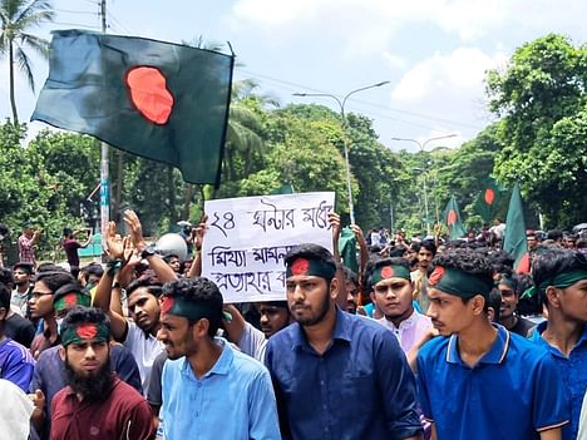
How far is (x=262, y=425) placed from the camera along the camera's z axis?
3427 mm

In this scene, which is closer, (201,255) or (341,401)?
(341,401)

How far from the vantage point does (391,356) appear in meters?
3.42

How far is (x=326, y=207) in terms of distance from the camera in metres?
5.13

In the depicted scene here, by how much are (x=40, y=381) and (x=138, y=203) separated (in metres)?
45.3

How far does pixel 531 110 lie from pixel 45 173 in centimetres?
2001

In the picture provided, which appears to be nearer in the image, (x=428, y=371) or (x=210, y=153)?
(x=428, y=371)

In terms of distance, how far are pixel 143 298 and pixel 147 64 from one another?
5.57 feet

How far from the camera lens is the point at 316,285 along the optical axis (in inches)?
140

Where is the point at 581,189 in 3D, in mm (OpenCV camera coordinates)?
(11303, -1180, 30720)

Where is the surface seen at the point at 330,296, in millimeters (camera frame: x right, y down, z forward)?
(166, 339, 3578)

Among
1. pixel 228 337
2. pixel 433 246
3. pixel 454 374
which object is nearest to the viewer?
pixel 454 374

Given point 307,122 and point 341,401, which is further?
point 307,122

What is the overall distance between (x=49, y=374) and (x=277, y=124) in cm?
4394

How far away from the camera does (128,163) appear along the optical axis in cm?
4381

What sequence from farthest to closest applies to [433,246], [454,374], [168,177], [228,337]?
[168,177] → [433,246] → [228,337] → [454,374]

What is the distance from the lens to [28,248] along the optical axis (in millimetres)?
13633

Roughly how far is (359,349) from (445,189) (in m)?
68.3

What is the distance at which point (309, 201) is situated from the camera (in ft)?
16.8

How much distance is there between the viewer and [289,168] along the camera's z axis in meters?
44.7

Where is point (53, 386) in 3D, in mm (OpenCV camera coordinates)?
(-1273, 889, 4459)

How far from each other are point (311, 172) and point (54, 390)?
136 feet

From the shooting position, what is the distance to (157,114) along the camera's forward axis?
5.76m
